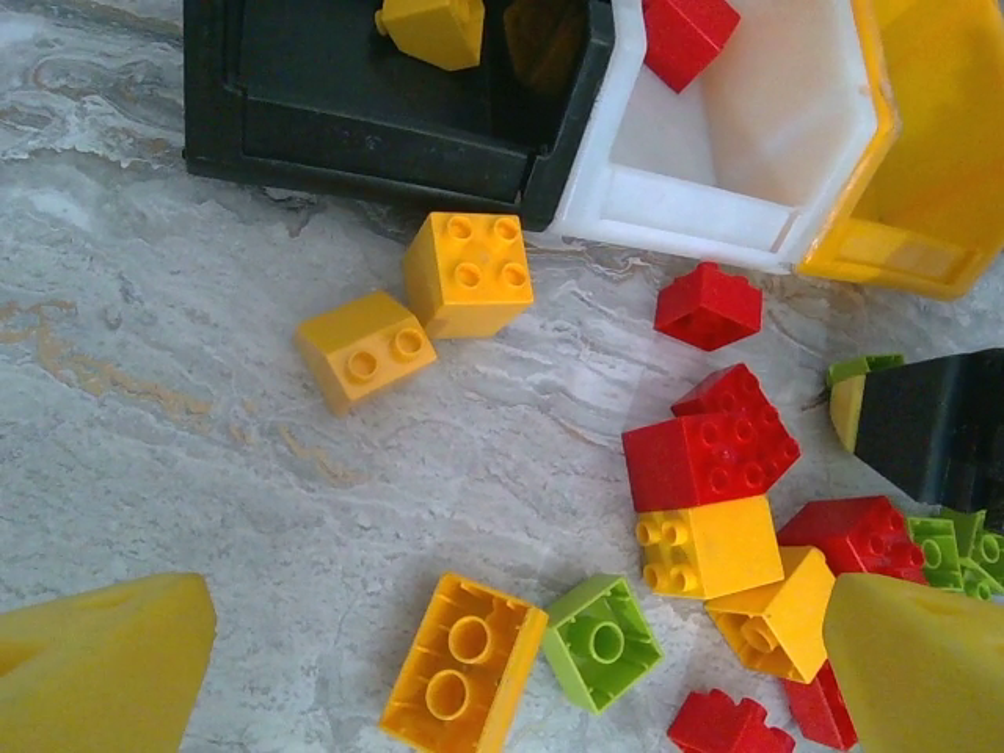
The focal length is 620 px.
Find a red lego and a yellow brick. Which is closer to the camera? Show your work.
Red lego: pixel (709, 309), depth ≈ 24.6 cm
Yellow brick: pixel (367, 344), depth ≈ 18.8 cm
Compare the depths: 18.8 < 24.6
Answer: yellow brick
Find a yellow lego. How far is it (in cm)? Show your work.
Location: (458, 689)
Edge pixels: (410, 651), (522, 694)
Size in the image = √((522 − 410)² + (694 − 651)²) = 120 px
Physical size ≈ 3.6 cm
Distance from the camera = focal length × physical size ÷ size in the image = 620 × 3.6 ÷ 120 = 18.6 cm
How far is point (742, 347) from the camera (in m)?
0.290
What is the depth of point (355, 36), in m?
0.242
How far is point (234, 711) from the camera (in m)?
0.175
